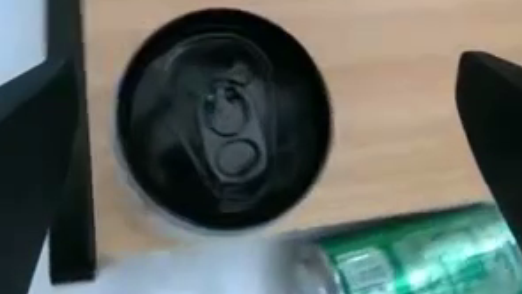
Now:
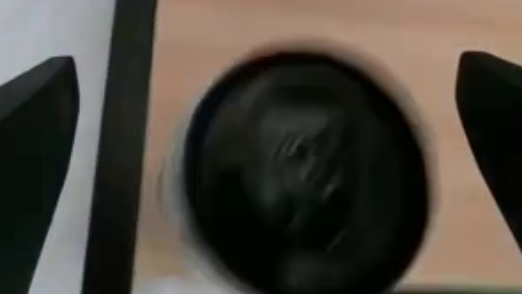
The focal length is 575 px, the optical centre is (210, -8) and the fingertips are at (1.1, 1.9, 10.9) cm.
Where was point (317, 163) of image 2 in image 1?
[233, 109]
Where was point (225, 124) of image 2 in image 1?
[149, 88]
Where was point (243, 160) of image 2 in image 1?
[169, 115]
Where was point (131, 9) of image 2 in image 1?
[63, 7]
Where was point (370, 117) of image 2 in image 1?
[278, 61]
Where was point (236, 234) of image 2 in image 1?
[167, 176]
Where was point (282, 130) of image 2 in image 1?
[199, 83]
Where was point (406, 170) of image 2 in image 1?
[313, 106]
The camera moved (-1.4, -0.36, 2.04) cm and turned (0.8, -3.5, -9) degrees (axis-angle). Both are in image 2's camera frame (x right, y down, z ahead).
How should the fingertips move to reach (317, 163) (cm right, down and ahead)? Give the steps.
Match in image 1: (233, 109)
Lens distortion: small
Without the rotation = (233, 109) rotated by (-0.8, 3.5, 9) degrees = (249, 123)
Parallax in x = 249 − 317 = -68 px
Pixels from centre = 249 − 210 = 39 px
Depth = (focal length × move right − pixels from centre × move ahead) / parallax = (575 × (-1.4) − 39 × 2.04) / (-68) = (-805 − 79.56) / (-68) = -884.56 / (-68) = 13.0 cm
Right of the camera = (x − centre x) × depth / focal length = (317 − 210) × 13.0 / 575 = 2.4 cm
Down from the camera = (y − centre y) × depth / focal length = (163 − (-8)) × 13.0 / 575 = 3.9 cm
From the fingertips = (right, down, depth) − fingertips = (2.4, 3.9, 13.0) − (1.1, 1.9, 10.9) = (1.3, 2.0, 2.1) cm
Is that point where the fingertips would close? no
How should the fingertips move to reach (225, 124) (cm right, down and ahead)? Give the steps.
Match in image 1: (149, 88)
Lens distortion: small
Without the rotation = (149, 88) rotated by (-0.8, 3.5, 9) degrees = (169, 88)
Parallax in x = 169 − 225 = -56 px
Pixels from centre = 169 − 210 = -41 px
Depth = (focal length × move right − pixels from centre × move ahead) / parallax = (575 × (-1.4) − (-41) × 2.04) / (-56) = (-805 − (-83.64)) / (-56) = -721.36 / (-56) = 12.9 cm
Right of the camera = (x − centre x) × depth / focal length = (225 − 210) × 12.9 / 575 = 0.3 cm
Down from the camera = (y − centre y) × depth / focal length = (124 − (-8)) × 12.9 / 575 = 3.0 cm
From the fingertips = (right, down, depth) − fingertips = (0.3, 3.0, 12.9) − (1.1, 1.9, 10.9) = (-0.8, 1.1, 2.0) cm
Is that point where the fingertips would close? maybe
